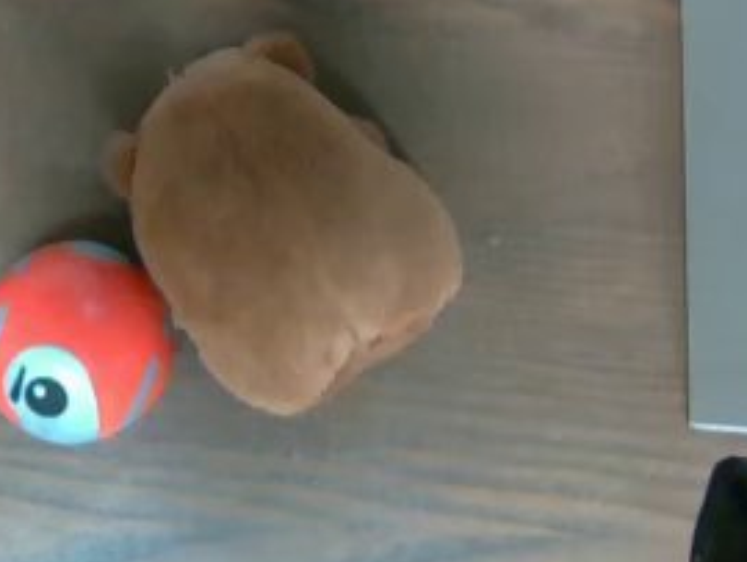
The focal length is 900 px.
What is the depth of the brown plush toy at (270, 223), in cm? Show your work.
True size ≈ 7.2 cm
Opposite edges: (166, 293), (387, 146)
Size in the image = sqrt((387 - 166)^2 + (293 - 146)^2) = 265 px
Depth = focal length * true size / size in the image = 900 * 7.2 / 265 = 24.5 cm
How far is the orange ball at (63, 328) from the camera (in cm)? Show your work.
True size ≈ 5.7 cm
Opposite edges: (19, 262), (128, 426)
Size in the image = sqrt((128 - 19)^2 + (426 - 262)^2) = 197 px
Depth = focal length * true size / size in the image = 900 * 5.7 / 197 = 26.0 cm
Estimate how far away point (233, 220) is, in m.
0.23
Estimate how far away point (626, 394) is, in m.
0.31
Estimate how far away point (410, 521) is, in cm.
29.5
